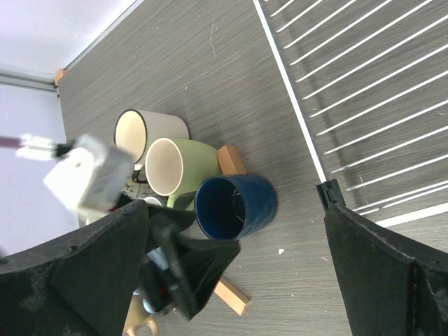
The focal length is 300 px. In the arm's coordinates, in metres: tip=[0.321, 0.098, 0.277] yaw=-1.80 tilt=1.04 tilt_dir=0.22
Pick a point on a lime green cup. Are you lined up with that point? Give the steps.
Lime green cup: at (180, 176)
Where the gripper would land if it went straight down: (370, 188)
Gap right in the picture ≈ -0.215 m
Gap up in the picture ≈ 0.015 m
Picture right, in the arm's axes = (cos(yaw), sin(yaw)) = (cos(-1.80), sin(-1.80)) = (-0.227, -0.974)
Picture up, in the arm's axes = (-sin(yaw), cos(yaw)) = (0.974, -0.227)
Move = gap right * picture right + gap up * picture up = -0.215 * (-0.227, -0.974) + 0.015 * (0.974, -0.227) = (0.063, 0.206) m
Target = tip + move = (0.321, 0.098) + (0.063, 0.206) = (0.384, 0.304) m
Distance to move = sqrt(0.063^2 + 0.206^2) = 0.215 m
Lined up (within 0.02 m)? 0.215 >= 0.02, so no
